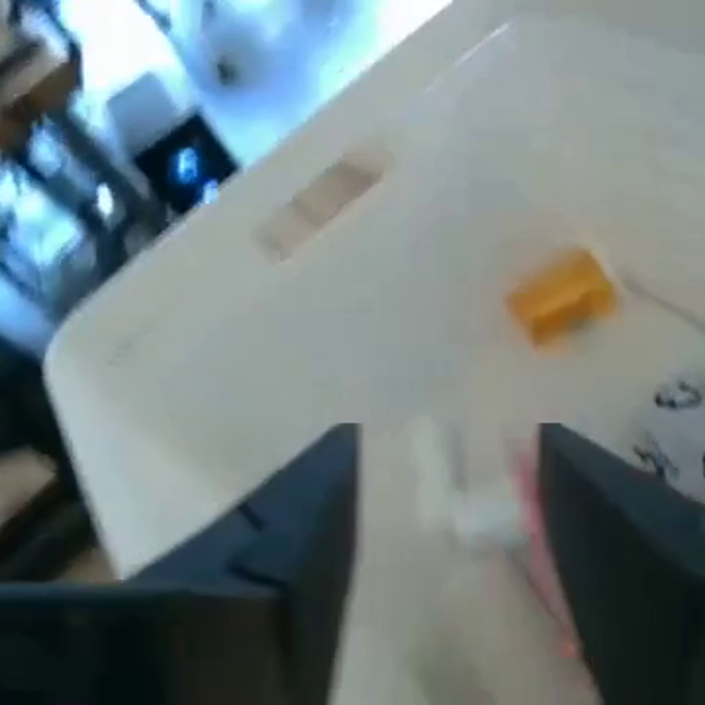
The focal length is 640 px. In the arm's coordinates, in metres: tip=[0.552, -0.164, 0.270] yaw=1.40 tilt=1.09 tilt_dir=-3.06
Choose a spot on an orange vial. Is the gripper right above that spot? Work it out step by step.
Orange vial: pixel (563, 294)
Spot straight below the gripper: (663, 704)
Error right in the image ~ -0.002 m
Error up in the image ~ 0.231 m
Image right, in the arm's axes = (cos(yaw), sin(yaw)) = (cos(1.40), sin(1.40)) = (0.170, 0.985)
Image up, in the arm's axes = (-sin(yaw), cos(yaw)) = (-0.985, 0.170)
Move = error right * image right + error up * image up = -0.002 * (0.170, 0.985) + 0.231 * (-0.985, 0.170) = (-0.228, 0.037) m
Goal = tip + move = (0.552, -0.164) + (-0.228, 0.037) = (0.324, -0.127) m
Length of the move = sqrt((-0.228)**2 + 0.037**2) = 0.231 m
Lined up (within 0.02 m)? 0.231 >= 0.02, so no
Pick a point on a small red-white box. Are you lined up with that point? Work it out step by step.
Small red-white box: pixel (469, 504)
Spot straight below the gripper: (663, 704)
Error right in the image ~ -0.080 m
Error up in the image ~ 0.107 m
Image right, in the arm's axes = (cos(yaw), sin(yaw)) = (cos(1.40), sin(1.40)) = (0.170, 0.985)
Image up, in the arm's axes = (-sin(yaw), cos(yaw)) = (-0.985, 0.170)
Move = error right * image right + error up * image up = -0.080 * (0.170, 0.985) + 0.107 * (-0.985, 0.170) = (-0.119, -0.061) m
Goal = tip + move = (0.552, -0.164) + (-0.119, -0.061) = (0.433, -0.225) m
Length of the move = sqrt((-0.119)**2 + (-0.061)**2) = 0.134 m
Lined up (within 0.02 m)? 0.134 >= 0.02, so no
